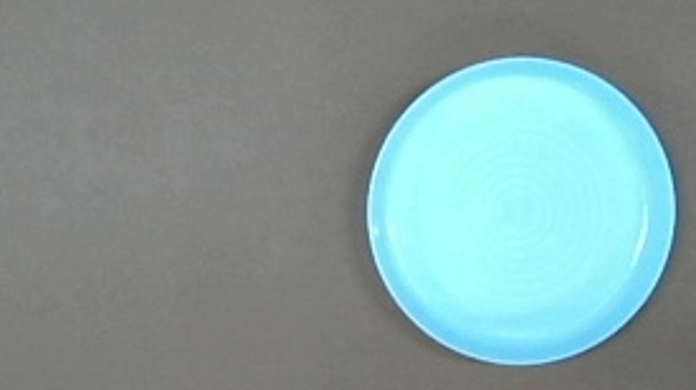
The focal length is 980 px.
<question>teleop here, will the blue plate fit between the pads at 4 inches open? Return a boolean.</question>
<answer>false</answer>
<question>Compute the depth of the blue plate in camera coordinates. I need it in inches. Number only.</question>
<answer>24.0</answer>
